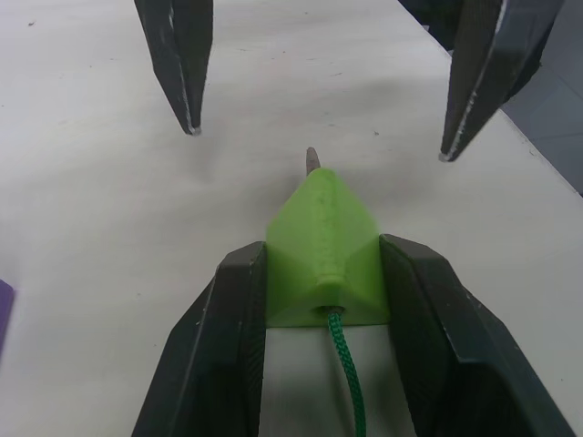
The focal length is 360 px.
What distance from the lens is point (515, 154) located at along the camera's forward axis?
0.404ft

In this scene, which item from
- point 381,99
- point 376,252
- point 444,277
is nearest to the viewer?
point 444,277

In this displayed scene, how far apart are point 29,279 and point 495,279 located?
131 mm

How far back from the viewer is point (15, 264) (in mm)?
105

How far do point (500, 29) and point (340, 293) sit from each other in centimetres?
6.6

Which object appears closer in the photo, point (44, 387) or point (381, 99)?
point (44, 387)

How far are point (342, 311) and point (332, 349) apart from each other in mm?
13

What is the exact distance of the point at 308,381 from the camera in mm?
85

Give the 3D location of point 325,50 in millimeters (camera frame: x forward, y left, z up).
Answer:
(168, -16, 79)

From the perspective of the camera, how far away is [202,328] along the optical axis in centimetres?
6.3

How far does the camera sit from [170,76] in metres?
0.092

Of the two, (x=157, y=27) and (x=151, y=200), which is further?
(x=151, y=200)

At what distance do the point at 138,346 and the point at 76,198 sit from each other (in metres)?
0.060

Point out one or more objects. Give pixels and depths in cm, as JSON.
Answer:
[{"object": "light green block", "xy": [323, 256], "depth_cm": 7.7}]

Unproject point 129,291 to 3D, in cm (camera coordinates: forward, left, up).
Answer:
(9.8, 4.4, -2.0)

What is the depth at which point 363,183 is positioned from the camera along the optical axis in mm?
117

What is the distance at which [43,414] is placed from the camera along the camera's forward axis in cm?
8.1

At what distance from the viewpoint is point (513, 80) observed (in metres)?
0.080
